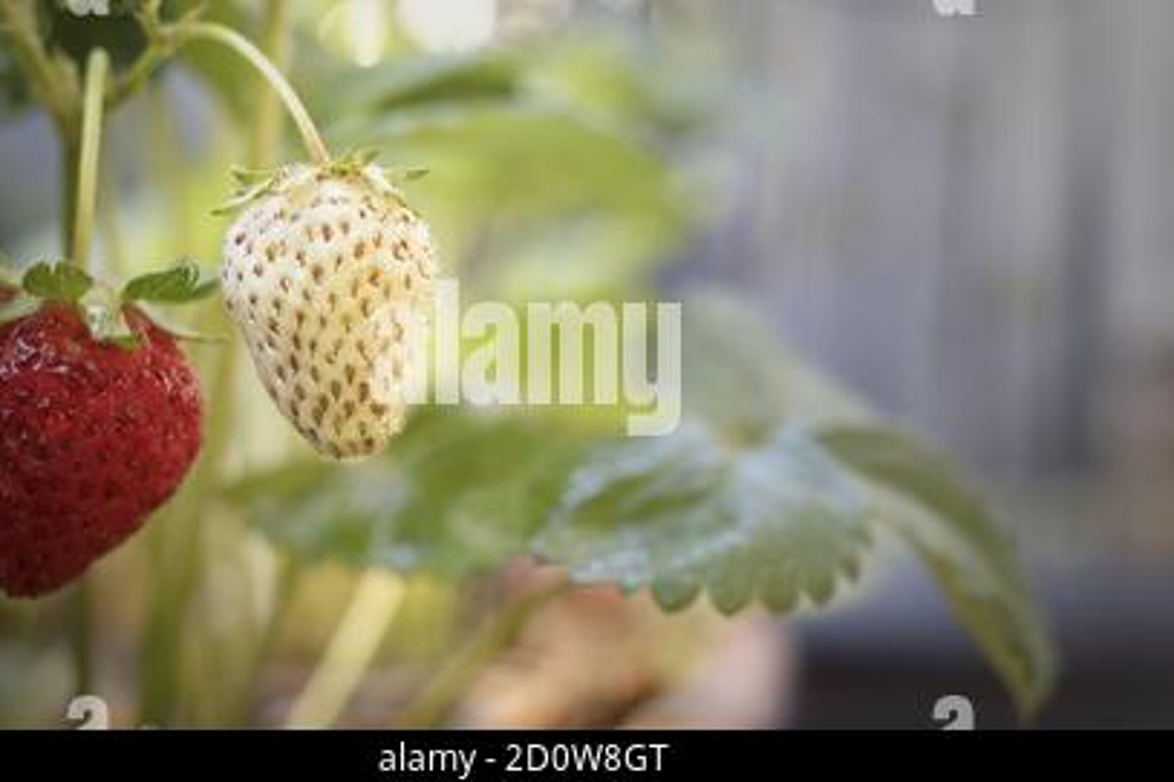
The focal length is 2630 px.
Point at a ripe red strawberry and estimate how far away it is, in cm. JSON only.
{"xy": [56, 434], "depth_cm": 28.0}
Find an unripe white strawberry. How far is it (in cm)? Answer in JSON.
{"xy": [333, 298], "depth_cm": 27.5}
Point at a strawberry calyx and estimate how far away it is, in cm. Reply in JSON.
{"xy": [76, 292], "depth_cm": 27.9}
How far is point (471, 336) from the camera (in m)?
0.350
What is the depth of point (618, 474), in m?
0.334
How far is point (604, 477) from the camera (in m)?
0.335
